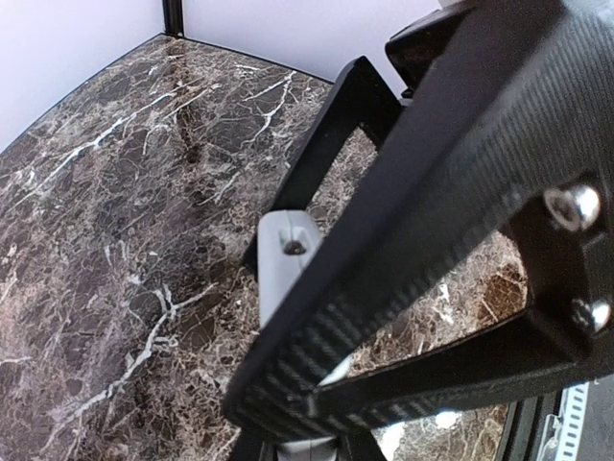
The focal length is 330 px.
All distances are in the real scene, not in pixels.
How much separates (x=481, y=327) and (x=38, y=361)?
428 mm

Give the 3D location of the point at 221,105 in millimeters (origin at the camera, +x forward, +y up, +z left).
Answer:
(415, 170, 105)

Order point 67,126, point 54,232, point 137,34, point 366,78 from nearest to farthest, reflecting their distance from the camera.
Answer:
point 366,78 < point 54,232 < point 67,126 < point 137,34

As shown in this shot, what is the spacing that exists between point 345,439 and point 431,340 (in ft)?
0.819

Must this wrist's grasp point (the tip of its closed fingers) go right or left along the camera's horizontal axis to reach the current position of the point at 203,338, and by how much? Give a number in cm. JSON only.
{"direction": "left", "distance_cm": 8.2}

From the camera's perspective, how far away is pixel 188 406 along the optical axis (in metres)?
0.226

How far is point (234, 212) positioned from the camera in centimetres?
32.7

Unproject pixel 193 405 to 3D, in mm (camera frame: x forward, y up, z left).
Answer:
(227, -137, 84)

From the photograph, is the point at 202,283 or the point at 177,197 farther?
the point at 177,197

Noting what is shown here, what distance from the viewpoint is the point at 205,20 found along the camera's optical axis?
0.543 meters

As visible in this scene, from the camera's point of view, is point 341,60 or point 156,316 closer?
point 156,316

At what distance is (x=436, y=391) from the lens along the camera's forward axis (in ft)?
0.154

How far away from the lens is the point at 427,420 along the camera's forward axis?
0.240 metres

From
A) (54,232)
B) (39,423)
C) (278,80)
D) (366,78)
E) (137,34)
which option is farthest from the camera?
(137,34)

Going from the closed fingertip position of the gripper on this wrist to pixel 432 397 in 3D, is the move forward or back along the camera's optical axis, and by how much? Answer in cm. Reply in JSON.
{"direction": "back", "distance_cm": 4.6}

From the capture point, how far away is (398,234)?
3.2 centimetres

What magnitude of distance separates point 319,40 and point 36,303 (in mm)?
530

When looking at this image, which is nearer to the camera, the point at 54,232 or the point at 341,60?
the point at 54,232

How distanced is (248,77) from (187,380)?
1.365 ft

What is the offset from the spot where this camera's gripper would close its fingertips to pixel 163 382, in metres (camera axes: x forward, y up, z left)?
(0.140, -0.068, 0.112)

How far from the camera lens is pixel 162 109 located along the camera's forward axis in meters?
0.400

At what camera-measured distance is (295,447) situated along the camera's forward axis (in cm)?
6.2

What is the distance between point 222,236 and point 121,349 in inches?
5.56

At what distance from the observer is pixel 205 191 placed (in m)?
0.336

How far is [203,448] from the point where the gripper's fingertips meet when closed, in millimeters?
180

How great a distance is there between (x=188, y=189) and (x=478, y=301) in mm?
329

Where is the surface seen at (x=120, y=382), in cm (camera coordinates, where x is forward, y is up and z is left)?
(22.6, -12.5, 14.8)
